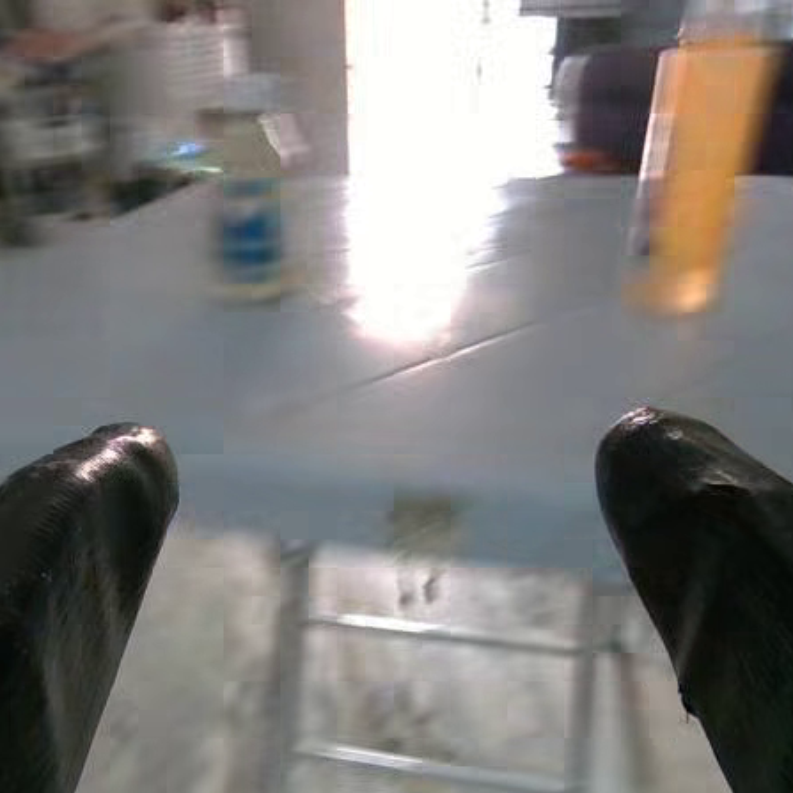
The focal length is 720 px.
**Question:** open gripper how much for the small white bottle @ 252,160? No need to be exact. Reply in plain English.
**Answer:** The width of the small white bottle @ 252,160 is 0.04 metres.

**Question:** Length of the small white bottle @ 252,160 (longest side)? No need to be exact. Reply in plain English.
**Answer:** The physical length of the small white bottle @ 252,160 comes to roughly 0.14 metres.

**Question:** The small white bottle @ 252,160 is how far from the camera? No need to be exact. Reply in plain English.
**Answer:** From the look of it, the small white bottle @ 252,160 is 0.43 metres from the camera.

